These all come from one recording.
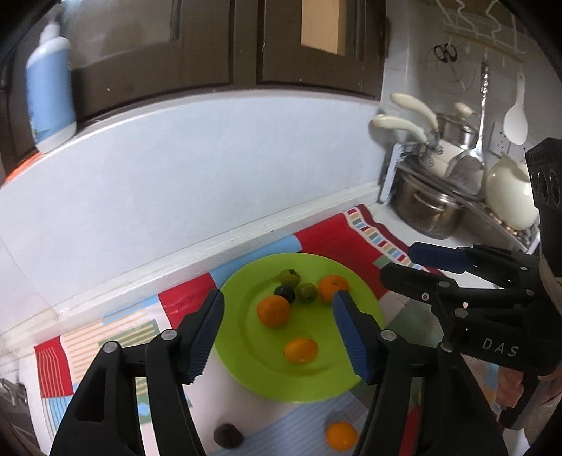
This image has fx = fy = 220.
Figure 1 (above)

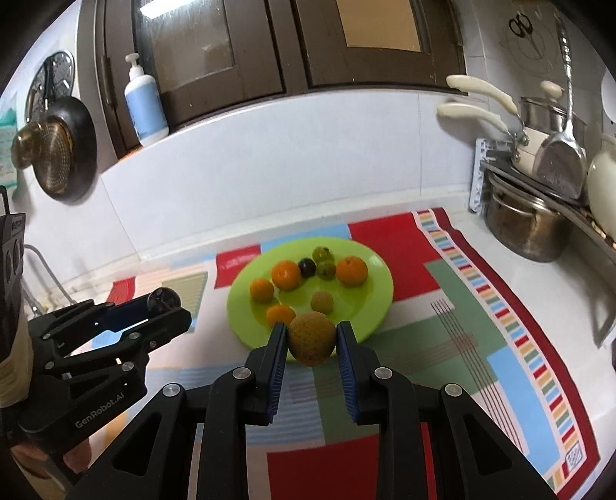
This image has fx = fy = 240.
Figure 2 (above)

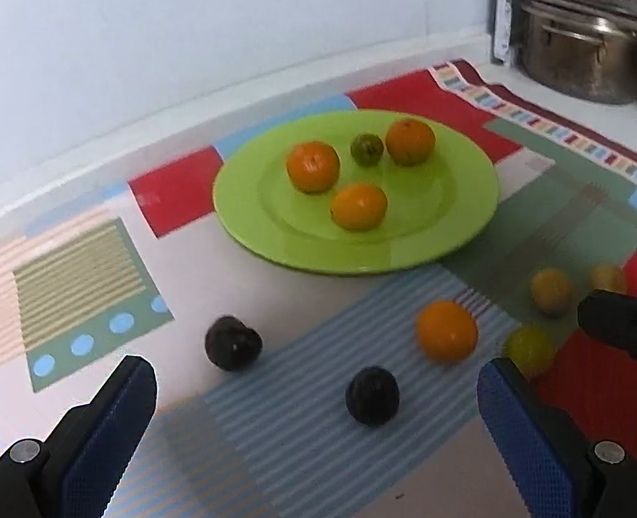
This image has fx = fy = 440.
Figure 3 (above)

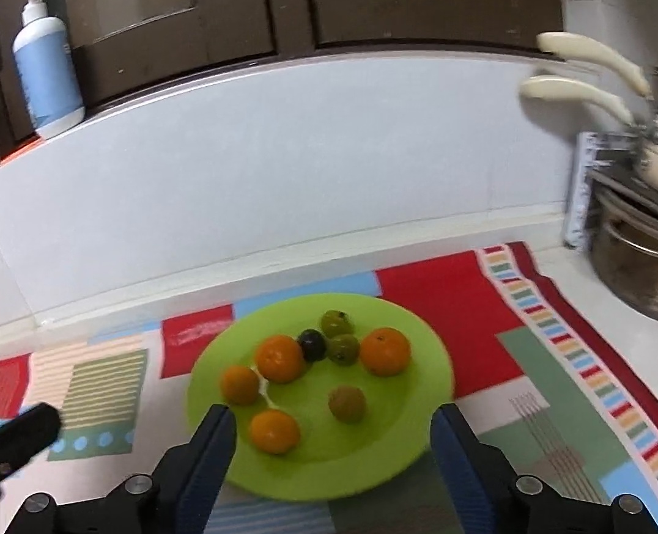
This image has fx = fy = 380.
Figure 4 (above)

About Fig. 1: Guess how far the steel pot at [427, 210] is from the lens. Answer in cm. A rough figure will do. 38
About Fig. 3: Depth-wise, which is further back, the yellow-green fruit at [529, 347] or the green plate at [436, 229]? green plate
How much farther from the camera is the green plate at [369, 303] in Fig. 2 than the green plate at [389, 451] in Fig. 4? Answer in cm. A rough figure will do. 4
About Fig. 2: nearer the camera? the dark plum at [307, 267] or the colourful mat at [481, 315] colourful mat
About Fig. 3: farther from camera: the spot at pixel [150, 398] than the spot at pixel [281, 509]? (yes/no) No.
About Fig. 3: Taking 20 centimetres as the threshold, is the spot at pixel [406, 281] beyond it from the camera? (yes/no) Yes.
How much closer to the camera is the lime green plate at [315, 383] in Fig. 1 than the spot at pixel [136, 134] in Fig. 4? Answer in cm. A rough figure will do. 12
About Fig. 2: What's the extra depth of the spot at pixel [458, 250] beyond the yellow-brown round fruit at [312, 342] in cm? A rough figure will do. 23
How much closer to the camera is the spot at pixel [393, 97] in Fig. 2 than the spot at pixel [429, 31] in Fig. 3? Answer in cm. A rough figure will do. 19
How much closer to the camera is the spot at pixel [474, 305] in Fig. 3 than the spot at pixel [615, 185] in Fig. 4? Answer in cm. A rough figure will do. 8
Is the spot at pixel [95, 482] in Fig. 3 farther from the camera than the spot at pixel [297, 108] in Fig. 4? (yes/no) No.
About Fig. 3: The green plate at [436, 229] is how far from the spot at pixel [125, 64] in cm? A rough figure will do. 28
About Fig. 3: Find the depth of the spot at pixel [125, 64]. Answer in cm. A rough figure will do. 32
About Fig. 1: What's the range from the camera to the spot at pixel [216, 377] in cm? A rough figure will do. 20
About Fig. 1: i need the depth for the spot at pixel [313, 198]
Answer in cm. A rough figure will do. 38
